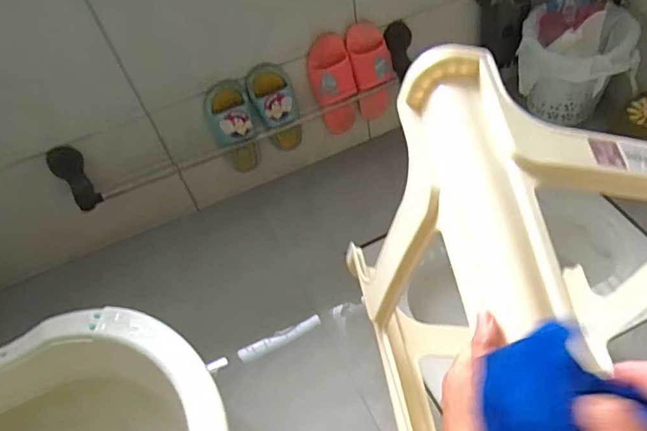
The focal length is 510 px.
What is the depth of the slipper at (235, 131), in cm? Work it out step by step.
Opposite edges: (217, 82), (249, 172)
Real size across the view ≈ 19.8 cm
Apparent size = √((249 − 217)² + (172 − 82)²) = 96 px
Distance = focal length × real size / apparent size = 510 × 19.8 / 96 = 105.2 cm
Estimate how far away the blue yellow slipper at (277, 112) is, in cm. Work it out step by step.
Opposite edges: (257, 65), (297, 147)
Real size across the view ≈ 19.4 cm
Apparent size = √((297 − 257)² + (147 − 65)²) = 91 px
Distance = focal length × real size / apparent size = 510 × 19.4 / 91 = 108.7 cm
